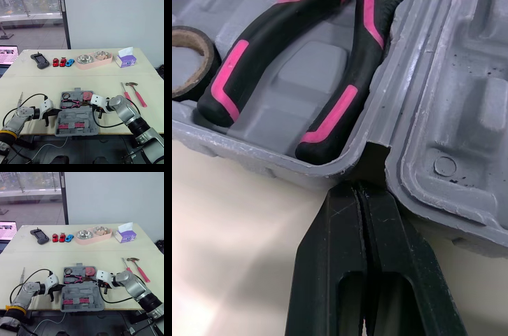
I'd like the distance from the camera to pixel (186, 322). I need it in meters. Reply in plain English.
Along the camera's viewing axis, pixel (186, 322) is 0.084 meters out.
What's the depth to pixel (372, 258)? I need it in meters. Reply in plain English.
In this image, the depth of pixel (372, 258) is roughly 0.060 meters.
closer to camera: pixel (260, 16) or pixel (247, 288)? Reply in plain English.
Comparing pixel (260, 16) and pixel (247, 288), the smaller distance from the camera belongs to pixel (247, 288).
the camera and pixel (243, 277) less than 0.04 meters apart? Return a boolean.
false
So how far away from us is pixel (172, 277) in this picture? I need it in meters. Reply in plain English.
Pixel (172, 277) is at a depth of 0.089 meters.
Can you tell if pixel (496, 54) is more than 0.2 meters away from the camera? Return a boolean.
false
